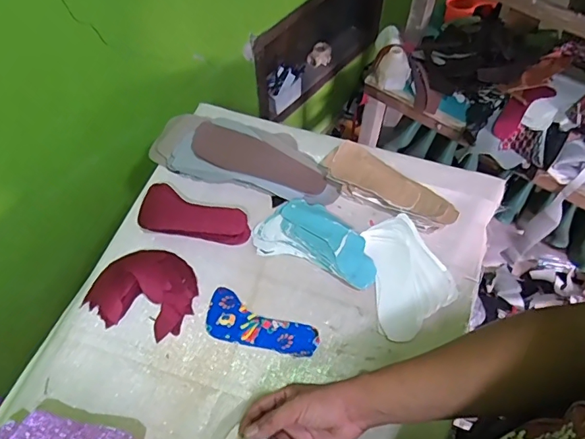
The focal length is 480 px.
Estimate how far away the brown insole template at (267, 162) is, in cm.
88.0
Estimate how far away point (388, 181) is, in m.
0.82
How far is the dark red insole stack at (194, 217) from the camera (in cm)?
82.6
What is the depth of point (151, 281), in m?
0.76
